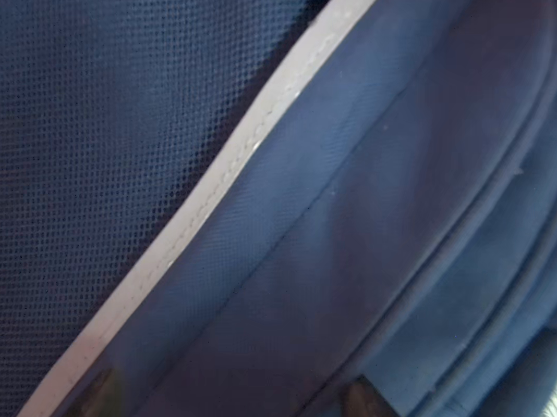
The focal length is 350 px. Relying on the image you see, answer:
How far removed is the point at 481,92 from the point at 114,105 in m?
0.095

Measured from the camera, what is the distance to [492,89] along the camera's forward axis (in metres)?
0.083

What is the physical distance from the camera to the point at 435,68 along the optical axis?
88 millimetres

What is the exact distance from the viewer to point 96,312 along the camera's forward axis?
10.0cm

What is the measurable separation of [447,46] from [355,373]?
0.076 metres

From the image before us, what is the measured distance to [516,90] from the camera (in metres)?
0.082

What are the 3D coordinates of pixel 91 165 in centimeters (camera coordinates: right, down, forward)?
(-5.8, -1.2, 10.0)

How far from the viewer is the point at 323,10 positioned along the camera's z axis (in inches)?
3.36

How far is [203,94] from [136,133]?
0.90 inches

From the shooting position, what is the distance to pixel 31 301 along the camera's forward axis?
102 millimetres

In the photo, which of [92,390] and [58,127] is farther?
[58,127]

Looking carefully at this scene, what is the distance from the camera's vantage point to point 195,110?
96 millimetres

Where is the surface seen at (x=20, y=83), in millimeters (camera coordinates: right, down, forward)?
(-83, -38, 100)

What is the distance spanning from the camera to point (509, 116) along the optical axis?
82 mm

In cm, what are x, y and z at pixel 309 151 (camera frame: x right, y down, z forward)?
(0.7, -1.3, 8.8)

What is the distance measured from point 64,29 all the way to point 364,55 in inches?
3.50

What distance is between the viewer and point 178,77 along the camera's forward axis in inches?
3.79

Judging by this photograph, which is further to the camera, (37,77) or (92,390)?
(37,77)

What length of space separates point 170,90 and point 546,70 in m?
0.088
